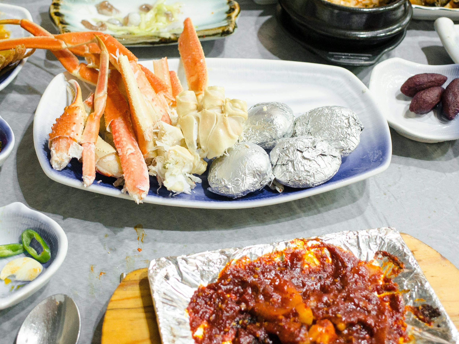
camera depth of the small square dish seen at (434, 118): 0.590 m
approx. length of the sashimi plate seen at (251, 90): 0.354 m
